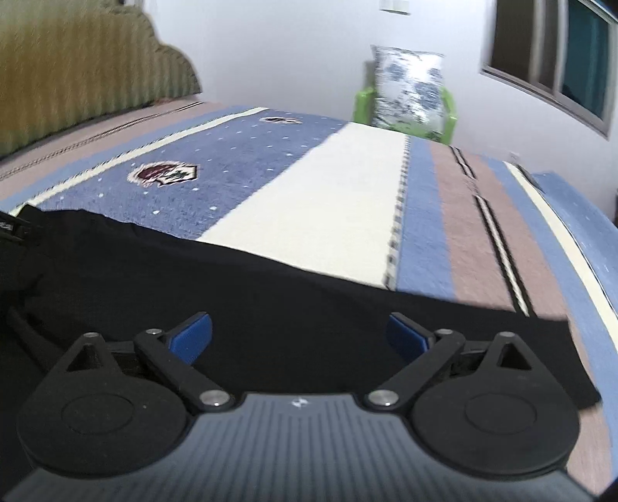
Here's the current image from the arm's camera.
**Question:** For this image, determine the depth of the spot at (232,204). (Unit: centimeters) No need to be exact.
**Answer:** approximately 40 centimeters

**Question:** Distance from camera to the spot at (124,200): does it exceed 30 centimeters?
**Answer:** yes

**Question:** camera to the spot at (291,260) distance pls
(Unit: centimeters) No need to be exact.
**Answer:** approximately 30 centimeters

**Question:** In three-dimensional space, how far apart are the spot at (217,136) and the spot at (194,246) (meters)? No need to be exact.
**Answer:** approximately 0.56 meters

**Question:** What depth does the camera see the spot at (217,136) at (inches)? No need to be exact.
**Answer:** approximately 30 inches

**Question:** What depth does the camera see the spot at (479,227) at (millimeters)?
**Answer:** approximately 420 millimeters

